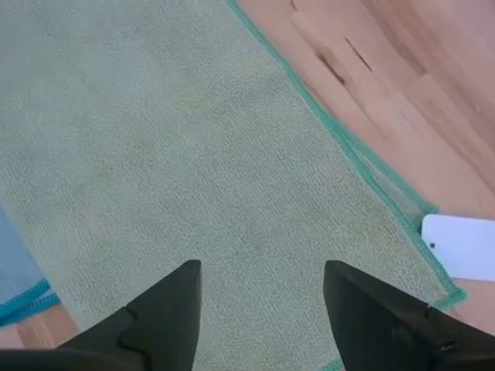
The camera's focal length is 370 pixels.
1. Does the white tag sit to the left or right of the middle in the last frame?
Right
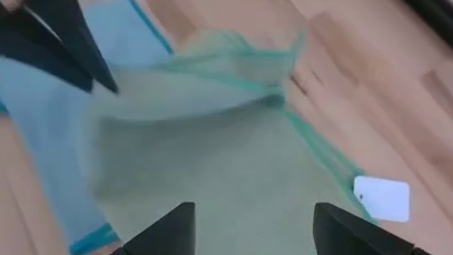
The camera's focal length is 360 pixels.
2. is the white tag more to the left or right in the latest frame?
Right
